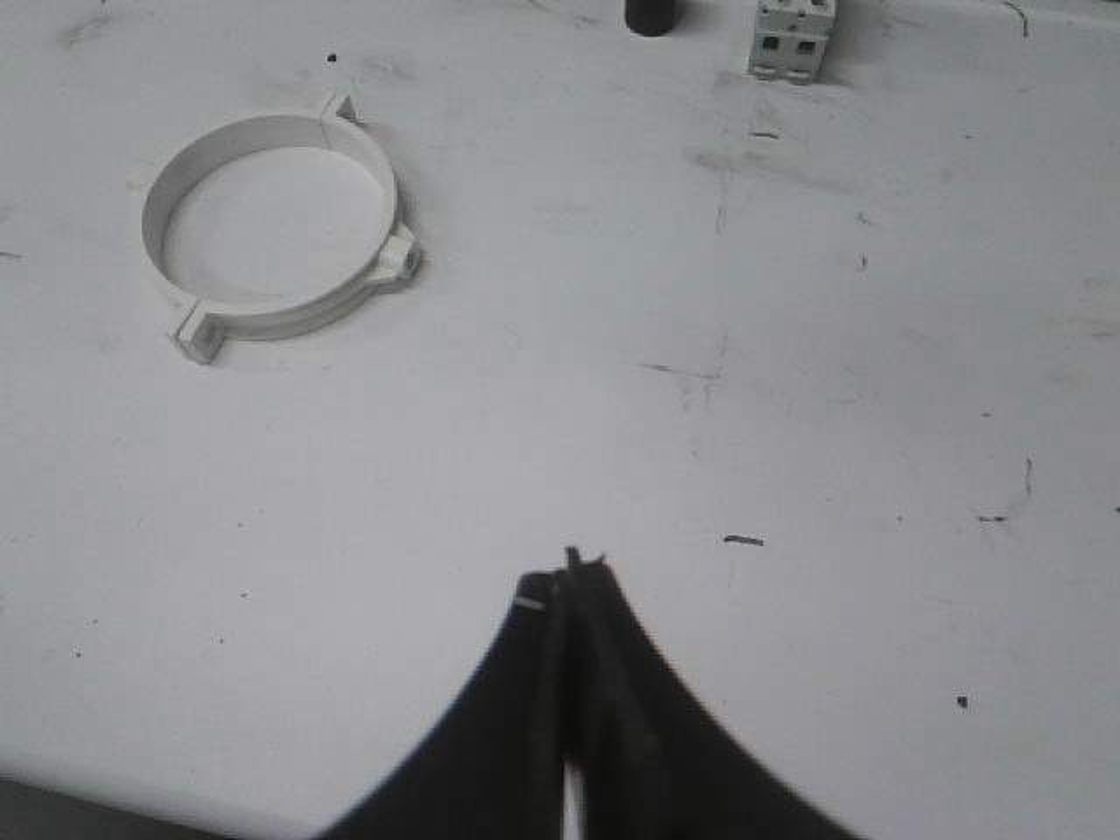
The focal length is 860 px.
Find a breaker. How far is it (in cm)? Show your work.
Pixel: (791, 27)
Opposite edges: (755, 33), (826, 43)
Size in the image = √((826 − 755)² + (43 − 33)²) = 72 px
True size ≈ 3.5 cm
Distance = focal length × true size / size in the image = 860 × 3.5 / 72 = 41.8 cm
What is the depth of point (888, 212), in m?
0.42
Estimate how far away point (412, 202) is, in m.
0.42
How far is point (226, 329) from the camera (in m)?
0.38
